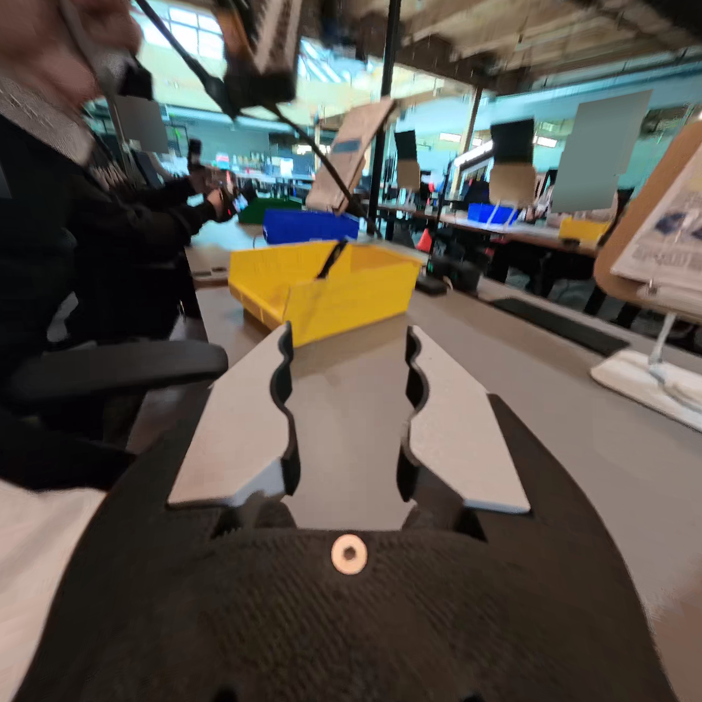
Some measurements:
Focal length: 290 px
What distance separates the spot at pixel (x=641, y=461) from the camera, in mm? It's about 304 millimeters away.
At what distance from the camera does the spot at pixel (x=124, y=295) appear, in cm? Somewhere near 86.4 centimeters.
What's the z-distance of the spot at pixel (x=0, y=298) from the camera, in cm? It's roughly 25.2 centimeters from the lens.
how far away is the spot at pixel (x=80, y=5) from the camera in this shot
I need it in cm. The spot at pixel (x=80, y=5) sits about 17.8 centimeters away.
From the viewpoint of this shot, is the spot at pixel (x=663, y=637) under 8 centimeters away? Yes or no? no
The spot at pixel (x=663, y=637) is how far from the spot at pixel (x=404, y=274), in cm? approx 47.6 centimeters
